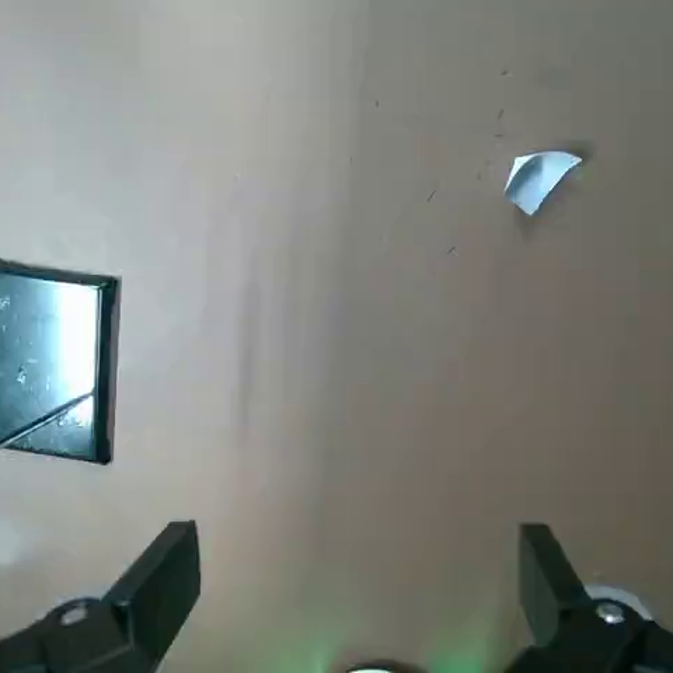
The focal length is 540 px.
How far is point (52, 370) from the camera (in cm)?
56.4
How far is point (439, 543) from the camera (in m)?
0.616
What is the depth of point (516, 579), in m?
0.624
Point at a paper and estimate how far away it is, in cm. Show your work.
Position in the image: (539, 171)
Edges: (511, 201), (555, 152)
Apparent span = √((555 - 511)² + (201 - 152)²) = 66 px
Real span ≈ 6.1 cm
Depth = focal length × real span / apparent span = 540 × 6.1 / 66 = 49.9 cm
